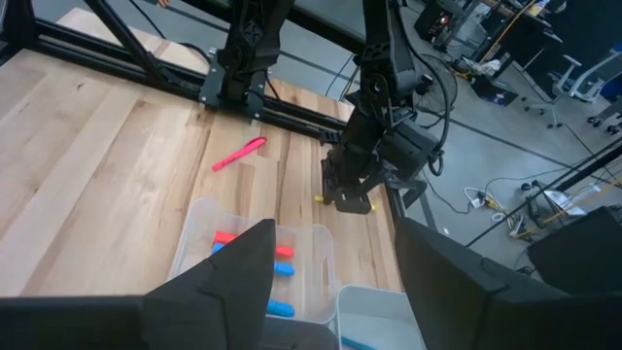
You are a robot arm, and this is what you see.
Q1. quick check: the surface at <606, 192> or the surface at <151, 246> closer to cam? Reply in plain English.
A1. The closer one is the surface at <151, 246>.

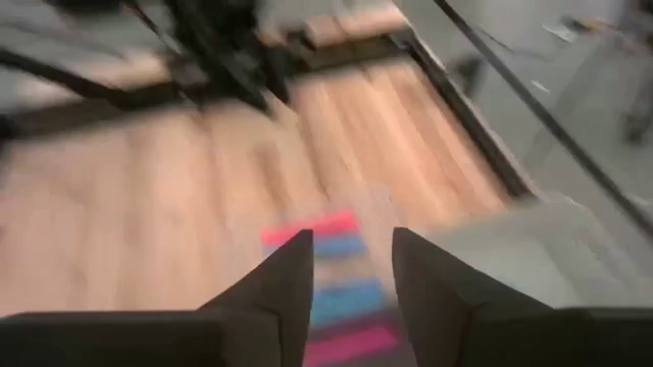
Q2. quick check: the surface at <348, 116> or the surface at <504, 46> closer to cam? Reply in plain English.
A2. The closer one is the surface at <348, 116>.

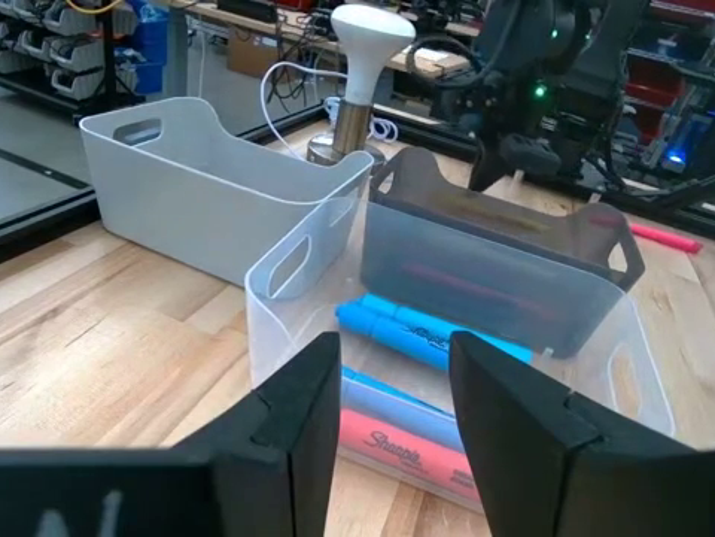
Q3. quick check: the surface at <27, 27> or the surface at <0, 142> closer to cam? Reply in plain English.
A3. The closer one is the surface at <0, 142>.

